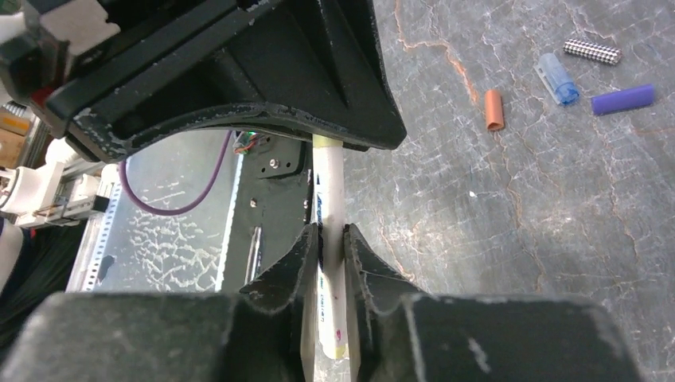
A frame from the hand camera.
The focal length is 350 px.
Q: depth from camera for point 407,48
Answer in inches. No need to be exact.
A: 14 in
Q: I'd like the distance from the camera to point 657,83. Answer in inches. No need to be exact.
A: 9 in
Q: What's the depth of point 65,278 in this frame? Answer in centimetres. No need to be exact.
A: 76 cm
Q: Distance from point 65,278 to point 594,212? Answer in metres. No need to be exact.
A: 0.96 m
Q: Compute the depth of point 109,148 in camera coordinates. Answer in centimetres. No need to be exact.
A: 7 cm
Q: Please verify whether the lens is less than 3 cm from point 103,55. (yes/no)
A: No
